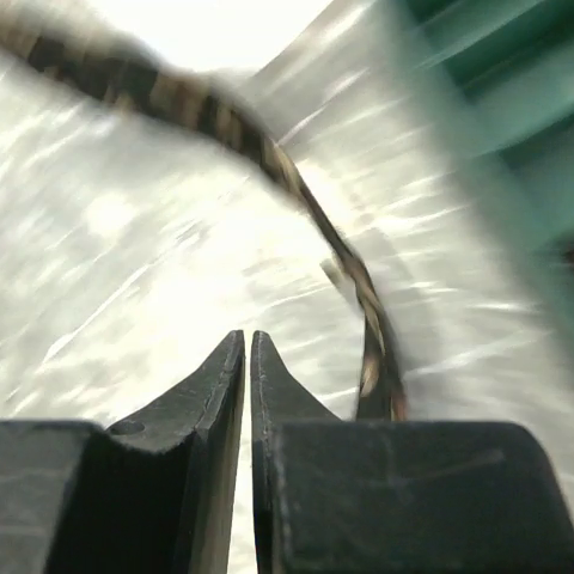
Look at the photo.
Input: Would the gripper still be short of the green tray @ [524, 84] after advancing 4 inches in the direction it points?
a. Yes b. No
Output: a.
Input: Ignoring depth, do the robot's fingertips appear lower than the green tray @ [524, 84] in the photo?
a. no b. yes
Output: b.
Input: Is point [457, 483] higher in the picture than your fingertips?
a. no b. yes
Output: a.
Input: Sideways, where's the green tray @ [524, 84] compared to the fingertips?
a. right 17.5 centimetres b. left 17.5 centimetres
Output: a.
